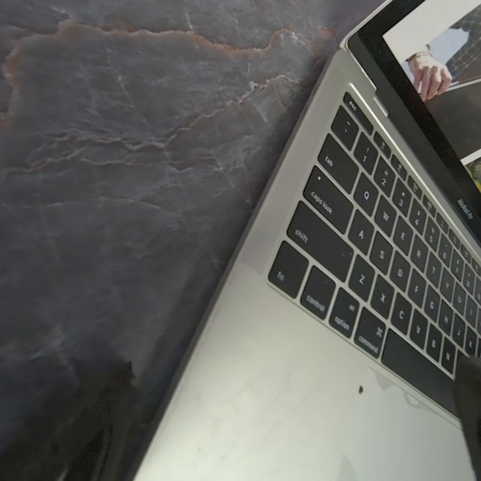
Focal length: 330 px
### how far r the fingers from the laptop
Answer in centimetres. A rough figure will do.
9

